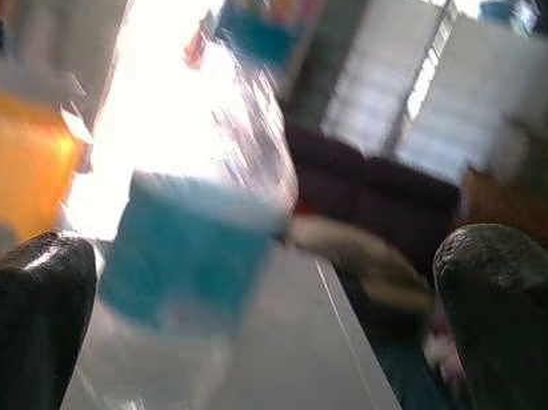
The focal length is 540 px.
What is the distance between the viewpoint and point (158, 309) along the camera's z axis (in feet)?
0.63

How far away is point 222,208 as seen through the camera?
18.5cm

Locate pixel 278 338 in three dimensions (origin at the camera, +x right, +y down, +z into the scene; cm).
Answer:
(0.3, 11.3, 45.7)

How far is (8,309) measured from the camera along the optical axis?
63 millimetres

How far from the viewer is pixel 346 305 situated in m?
0.61

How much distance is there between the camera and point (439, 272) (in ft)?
0.33

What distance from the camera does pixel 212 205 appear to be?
185 millimetres

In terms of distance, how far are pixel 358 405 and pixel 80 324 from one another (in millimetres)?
349

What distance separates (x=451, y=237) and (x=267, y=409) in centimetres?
27.7

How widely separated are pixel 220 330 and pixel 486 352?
0.407 ft

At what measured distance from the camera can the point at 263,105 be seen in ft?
0.63

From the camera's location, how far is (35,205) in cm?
18.2

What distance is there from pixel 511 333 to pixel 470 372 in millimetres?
16

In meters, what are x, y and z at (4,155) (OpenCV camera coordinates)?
(-0.091, -0.017, 0.176)

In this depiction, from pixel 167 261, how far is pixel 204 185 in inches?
1.19

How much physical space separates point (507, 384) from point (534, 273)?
16 millimetres

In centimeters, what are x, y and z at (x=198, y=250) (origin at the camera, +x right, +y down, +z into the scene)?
(-2.7, 1.6, 18.8)

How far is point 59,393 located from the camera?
0.264ft
